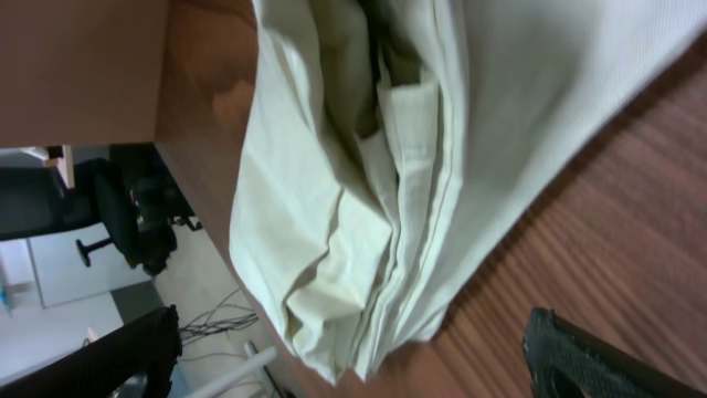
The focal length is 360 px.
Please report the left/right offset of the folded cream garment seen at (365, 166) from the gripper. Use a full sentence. Laterally, the folded cream garment seen at (365, 166) lies away from the gripper tips by 0.005 m to the right.
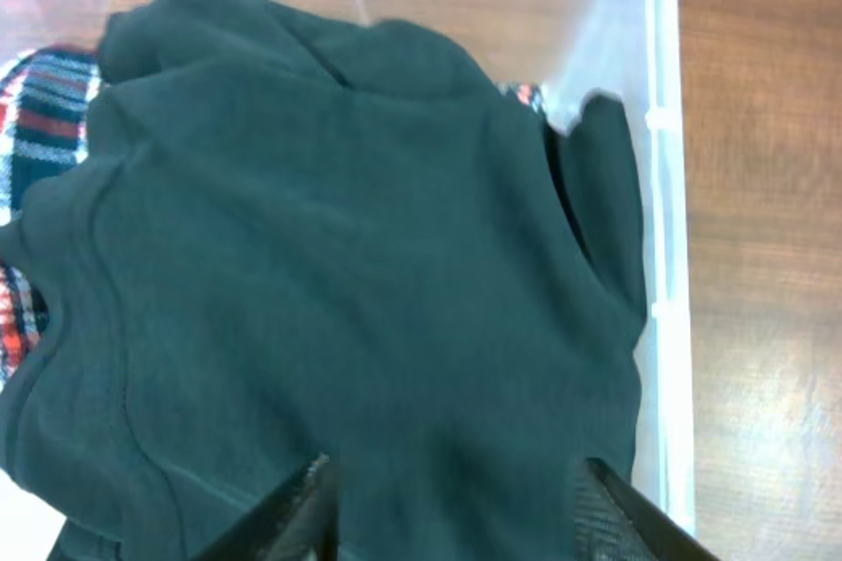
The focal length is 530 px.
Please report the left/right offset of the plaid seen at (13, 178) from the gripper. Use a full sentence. Laterally, the plaid seen at (13, 178) lies away from the gripper tips by 0.176 m to the left.
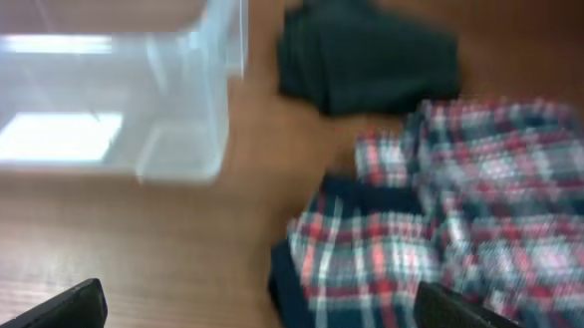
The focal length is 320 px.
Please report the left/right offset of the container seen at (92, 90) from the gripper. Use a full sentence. Laterally, the container seen at (92, 90) lies away from the gripper tips by 0.114 m to the left.
